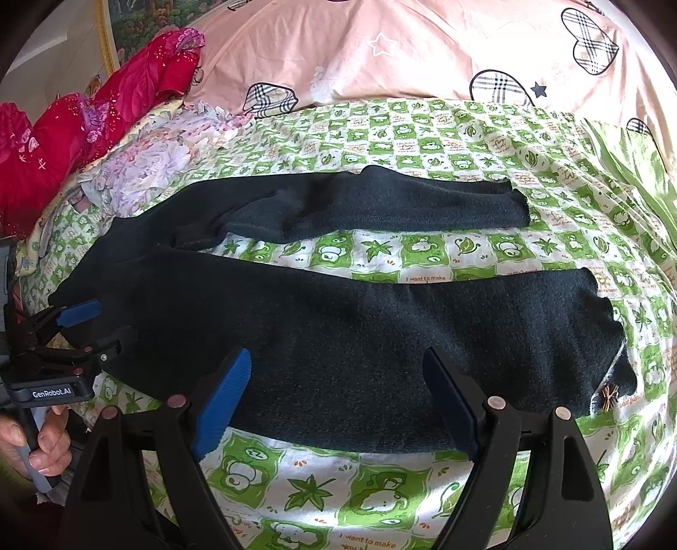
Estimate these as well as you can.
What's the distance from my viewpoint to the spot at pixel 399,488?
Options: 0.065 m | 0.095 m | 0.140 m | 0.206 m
0.095 m
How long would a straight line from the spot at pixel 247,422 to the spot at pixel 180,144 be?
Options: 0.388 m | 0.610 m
0.610 m
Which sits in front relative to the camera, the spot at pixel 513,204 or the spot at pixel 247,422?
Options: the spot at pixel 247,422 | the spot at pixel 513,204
the spot at pixel 247,422
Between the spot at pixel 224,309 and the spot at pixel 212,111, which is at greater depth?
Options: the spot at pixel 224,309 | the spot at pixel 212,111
the spot at pixel 212,111
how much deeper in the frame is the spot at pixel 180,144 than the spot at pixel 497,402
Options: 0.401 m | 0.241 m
0.401 m
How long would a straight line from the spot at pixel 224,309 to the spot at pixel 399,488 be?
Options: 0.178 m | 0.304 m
0.178 m
